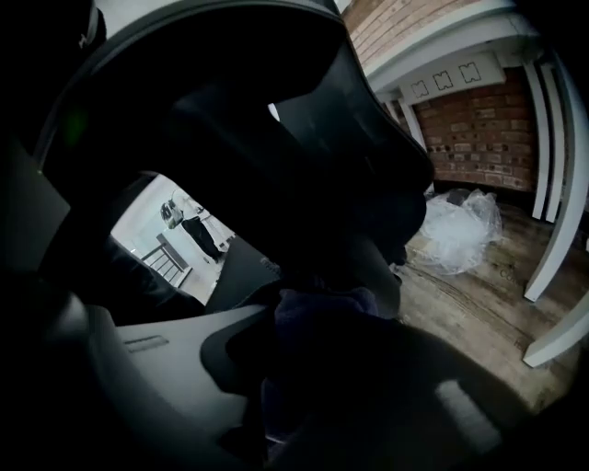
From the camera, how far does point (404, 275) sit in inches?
19.53

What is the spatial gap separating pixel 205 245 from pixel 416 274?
8.217ft

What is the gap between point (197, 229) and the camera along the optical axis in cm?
192.9

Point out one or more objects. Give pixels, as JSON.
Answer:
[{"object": "dark cloth", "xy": [323, 308]}]

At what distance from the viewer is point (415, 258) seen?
0.52 meters

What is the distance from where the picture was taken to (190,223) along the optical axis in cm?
186.3

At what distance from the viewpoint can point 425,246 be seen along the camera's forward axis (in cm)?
51.5

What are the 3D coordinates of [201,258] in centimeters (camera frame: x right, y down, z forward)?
(-202.5, 49.0, 257.8)

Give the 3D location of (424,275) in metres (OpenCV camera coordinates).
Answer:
(0.512, 0.161, 0.435)

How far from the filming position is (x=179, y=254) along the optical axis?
8.181 ft

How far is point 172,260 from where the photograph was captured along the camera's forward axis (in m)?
2.38

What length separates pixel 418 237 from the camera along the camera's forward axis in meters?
0.58
